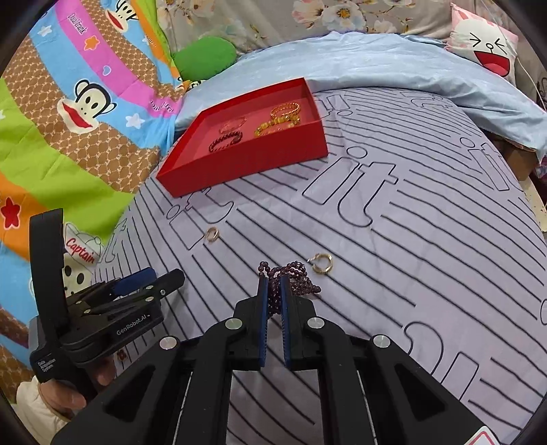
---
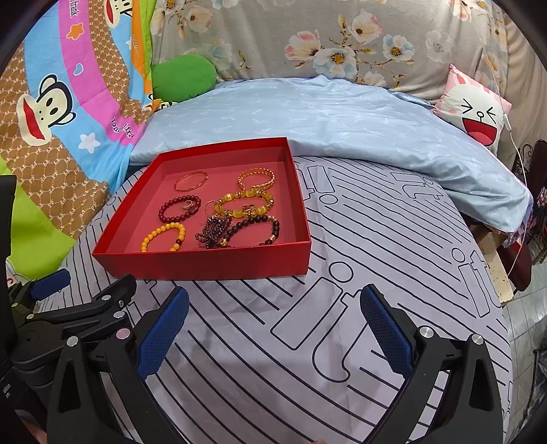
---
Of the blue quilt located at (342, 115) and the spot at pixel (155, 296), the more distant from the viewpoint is the blue quilt located at (342, 115).
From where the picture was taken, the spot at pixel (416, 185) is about 31.2 centimeters away.
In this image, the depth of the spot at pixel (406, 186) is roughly 30.7 centimeters.
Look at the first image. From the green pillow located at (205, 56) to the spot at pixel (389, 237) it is 115.2 centimeters.
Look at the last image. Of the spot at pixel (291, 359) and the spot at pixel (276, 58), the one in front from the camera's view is the spot at pixel (291, 359).
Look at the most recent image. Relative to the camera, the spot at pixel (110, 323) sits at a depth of 7.8 centimeters.
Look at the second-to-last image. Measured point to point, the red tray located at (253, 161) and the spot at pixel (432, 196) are 20.7 centimeters apart.
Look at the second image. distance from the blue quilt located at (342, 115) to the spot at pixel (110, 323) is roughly 58.3 centimeters
